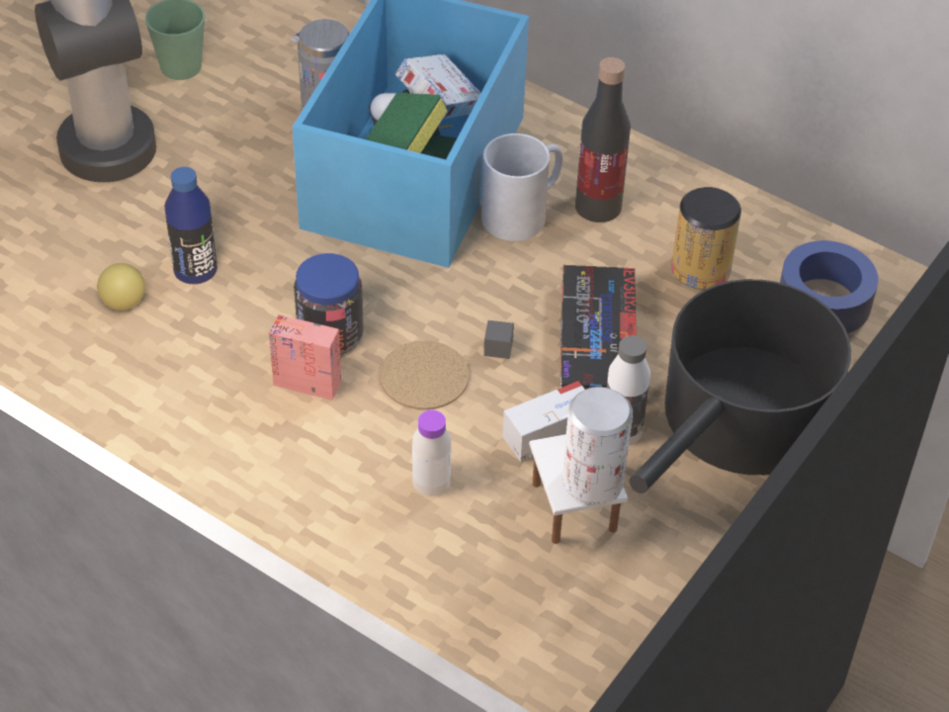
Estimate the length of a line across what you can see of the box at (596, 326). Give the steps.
Physical size ≈ 8.7 cm
Endpoints: (560, 326), (635, 328)
Size in the image = √((635 - 560)² + (328 - 326)²) = 75 px
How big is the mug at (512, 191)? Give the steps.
Physical size ≈ 13.3 cm
Endpoints: (498, 237), (530, 135)
Size in the image = √((530 - 498)² + (237 - 135)²) = 107 px
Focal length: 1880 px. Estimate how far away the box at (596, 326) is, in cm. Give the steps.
Distance from the camera = focal length · physical size / size in the image = 1880 · 8.7 / 75 = 218.1 cm
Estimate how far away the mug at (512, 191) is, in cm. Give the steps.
Distance from the camera = focal length · physical size / size in the image = 1880 · 13.3 / 107 = 233.7 cm
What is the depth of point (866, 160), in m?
2.69
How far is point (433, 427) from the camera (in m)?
2.01
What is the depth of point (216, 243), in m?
2.34
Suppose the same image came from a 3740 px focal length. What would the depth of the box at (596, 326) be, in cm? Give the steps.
Distance from the camera = focal length · physical size / size in the image = 3740 · 8.7 / 75 = 433.8 cm
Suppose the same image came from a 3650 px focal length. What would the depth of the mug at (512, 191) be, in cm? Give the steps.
Distance from the camera = focal length · physical size / size in the image = 3650 · 13.3 / 107 = 453.7 cm
